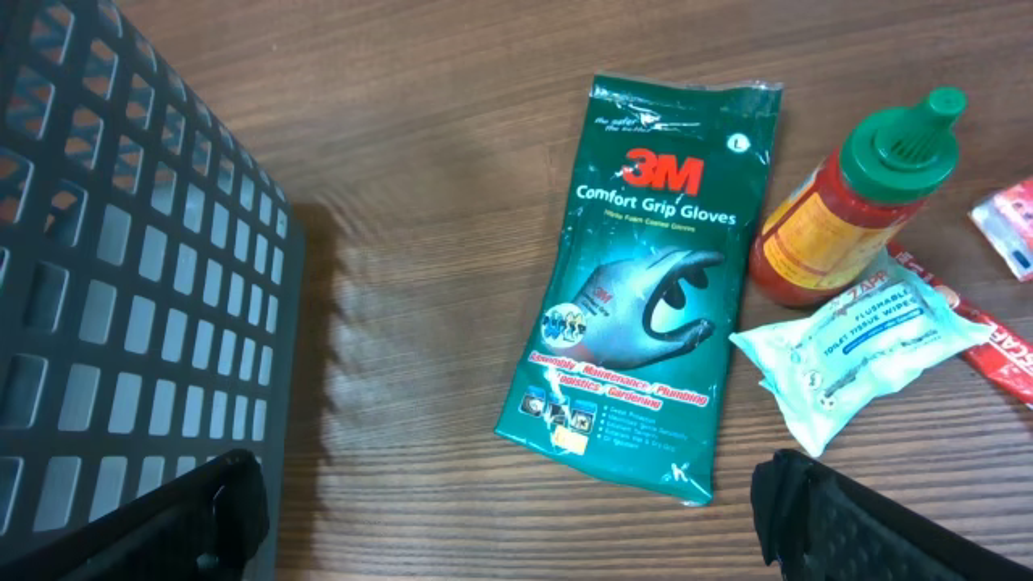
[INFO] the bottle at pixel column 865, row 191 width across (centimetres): 5
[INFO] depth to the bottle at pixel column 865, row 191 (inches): 9
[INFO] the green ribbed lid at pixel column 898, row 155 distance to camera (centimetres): 21
